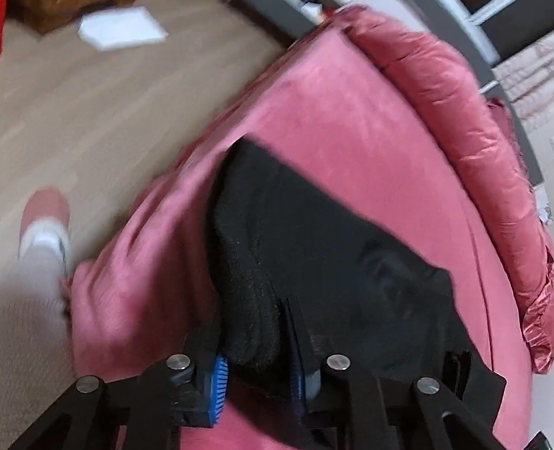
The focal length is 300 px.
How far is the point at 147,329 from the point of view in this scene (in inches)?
5.58

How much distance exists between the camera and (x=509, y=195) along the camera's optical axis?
0.699 metres

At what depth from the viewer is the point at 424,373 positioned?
252 millimetres

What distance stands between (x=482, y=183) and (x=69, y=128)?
3.634 feet

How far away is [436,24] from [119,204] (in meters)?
1.904

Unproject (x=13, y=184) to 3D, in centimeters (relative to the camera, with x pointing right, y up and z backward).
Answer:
(-55.6, 8.7, -44.5)

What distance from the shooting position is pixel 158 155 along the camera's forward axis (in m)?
0.719

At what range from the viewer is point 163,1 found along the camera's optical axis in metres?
1.033

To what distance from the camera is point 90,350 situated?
0.122 meters

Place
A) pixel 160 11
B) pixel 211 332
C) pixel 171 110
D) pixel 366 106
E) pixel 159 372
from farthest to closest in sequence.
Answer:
pixel 160 11 > pixel 171 110 > pixel 366 106 > pixel 211 332 > pixel 159 372

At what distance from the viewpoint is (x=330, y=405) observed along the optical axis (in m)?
0.067

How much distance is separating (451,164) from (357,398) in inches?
33.14

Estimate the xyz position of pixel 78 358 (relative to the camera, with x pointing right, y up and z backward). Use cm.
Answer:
(-10.1, -7.0, -11.8)

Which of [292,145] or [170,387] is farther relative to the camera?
[292,145]

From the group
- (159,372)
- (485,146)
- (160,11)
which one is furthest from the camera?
(160,11)

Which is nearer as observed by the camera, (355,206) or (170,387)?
(170,387)

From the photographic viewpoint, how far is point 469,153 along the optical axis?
67.2 cm

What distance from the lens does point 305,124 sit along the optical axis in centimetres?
33.5

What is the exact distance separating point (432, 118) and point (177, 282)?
75.6cm

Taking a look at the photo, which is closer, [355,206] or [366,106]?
[355,206]

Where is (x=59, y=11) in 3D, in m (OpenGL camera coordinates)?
(-0.658, 0.667, -0.553)

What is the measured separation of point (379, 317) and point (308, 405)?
0.643 ft

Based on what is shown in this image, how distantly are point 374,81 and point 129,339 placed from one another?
0.660m
